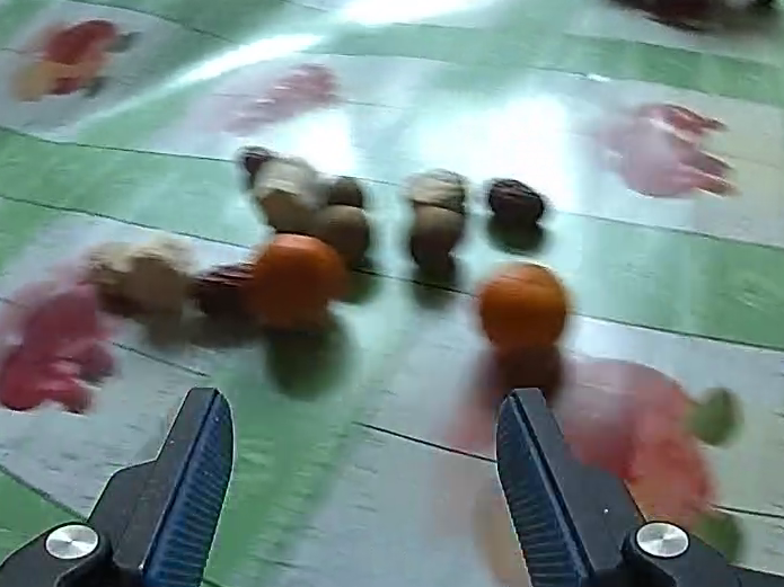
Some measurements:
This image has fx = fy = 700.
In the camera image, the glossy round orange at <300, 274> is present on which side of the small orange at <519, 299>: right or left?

left

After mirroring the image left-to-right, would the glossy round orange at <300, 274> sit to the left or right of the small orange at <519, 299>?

right

